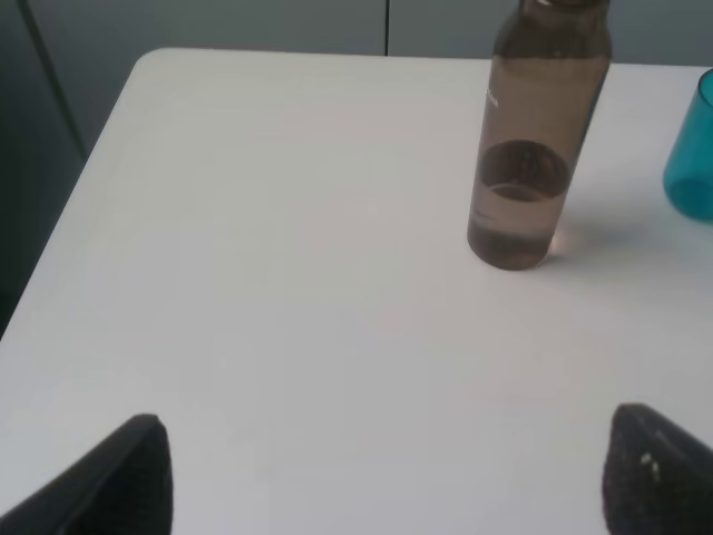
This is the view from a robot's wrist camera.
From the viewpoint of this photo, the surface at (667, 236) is 0.51 meters away.
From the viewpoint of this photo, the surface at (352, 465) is 0.39 meters away.
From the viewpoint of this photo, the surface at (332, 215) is 0.52 meters away.
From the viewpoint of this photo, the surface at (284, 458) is 0.39 meters away.
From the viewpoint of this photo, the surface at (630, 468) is 0.10 meters away.
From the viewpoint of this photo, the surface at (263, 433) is 0.40 meters away.
